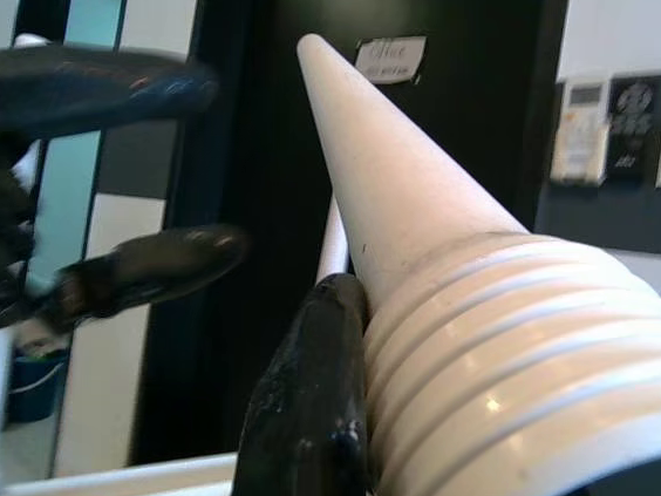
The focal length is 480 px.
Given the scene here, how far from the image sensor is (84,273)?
0.157 meters

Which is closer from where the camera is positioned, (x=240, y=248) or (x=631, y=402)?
(x=631, y=402)

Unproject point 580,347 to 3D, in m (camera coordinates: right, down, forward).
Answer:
(0.034, 0.014, 0.065)

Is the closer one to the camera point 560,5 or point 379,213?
point 379,213

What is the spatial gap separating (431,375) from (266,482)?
0.083 feet

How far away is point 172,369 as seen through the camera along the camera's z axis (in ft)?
3.225

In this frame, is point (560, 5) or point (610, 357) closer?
point (610, 357)

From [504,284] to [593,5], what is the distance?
2.138ft

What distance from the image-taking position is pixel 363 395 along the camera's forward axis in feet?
0.211

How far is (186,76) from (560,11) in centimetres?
62.9

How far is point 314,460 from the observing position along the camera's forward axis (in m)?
0.060

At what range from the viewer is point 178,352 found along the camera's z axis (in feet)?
3.222

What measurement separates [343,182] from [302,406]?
5.8 cm

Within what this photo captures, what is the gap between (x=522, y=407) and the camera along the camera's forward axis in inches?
2.47

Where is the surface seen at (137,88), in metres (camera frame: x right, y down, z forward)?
(-0.046, -0.038, 0.114)

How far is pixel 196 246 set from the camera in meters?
0.169

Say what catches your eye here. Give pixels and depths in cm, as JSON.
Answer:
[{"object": "leg", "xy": [452, 279], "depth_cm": 6.7}]

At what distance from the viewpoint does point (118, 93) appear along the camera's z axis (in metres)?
0.113
